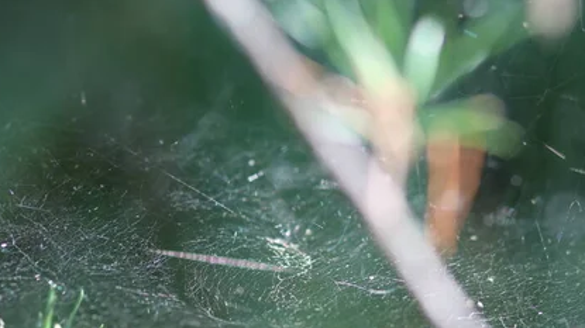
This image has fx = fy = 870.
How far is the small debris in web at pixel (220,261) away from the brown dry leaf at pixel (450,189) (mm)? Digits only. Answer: 50
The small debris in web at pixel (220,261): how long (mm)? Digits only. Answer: 23
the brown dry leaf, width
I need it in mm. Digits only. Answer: 9
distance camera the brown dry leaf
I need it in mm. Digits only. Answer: 163
